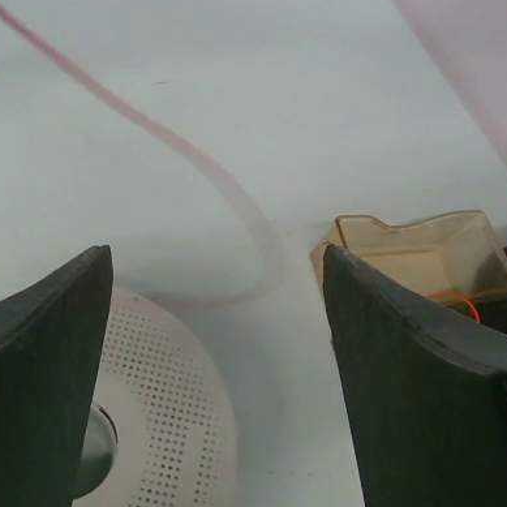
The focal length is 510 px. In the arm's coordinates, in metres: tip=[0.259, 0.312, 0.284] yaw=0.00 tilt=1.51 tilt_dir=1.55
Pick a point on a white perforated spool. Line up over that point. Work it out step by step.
White perforated spool: at (159, 391)
Going straight down, the gripper lands at: (130, 412)
Error right in the image ~ 0.017 m
Error up in the image ~ 0.014 m
Image right, in the arm's axes = (cos(yaw), sin(yaw)) = (cos(0.00), sin(0.00)) = (1.000, 0.000)
Image up, in the arm's axes = (-sin(yaw), cos(yaw)) = (0.000, 1.000)
Move = error right * image right + error up * image up = 0.017 * (1.000, 0.000) + 0.014 * (0.000, 1.000) = (0.017, 0.014) m
Target = tip + move = (0.259, 0.312) + (0.017, 0.014) = (0.276, 0.326) m
Length of the move = sqrt(0.017**2 + 0.014**2) = 0.022 m
Lined up before the move (within 0.02 m)? 0.022 >= 0.02, so no
